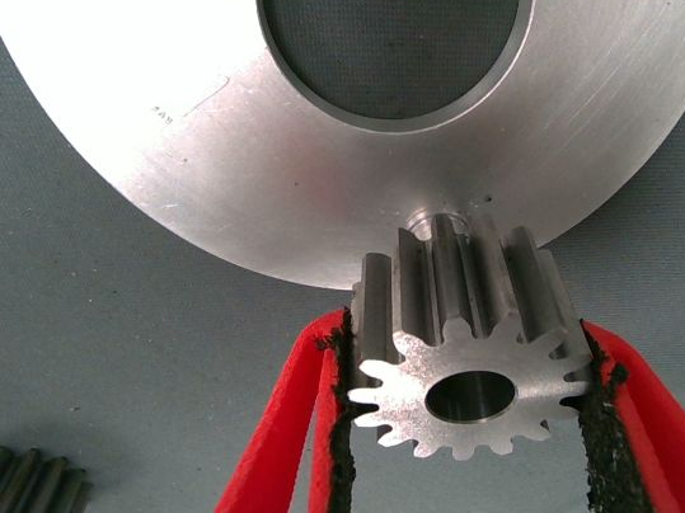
direction to move the bright silver planetary gear to reach the disc, left or right: left
In image terms, the vertical direction the disc must move to reach the bright silver planetary gear is down.
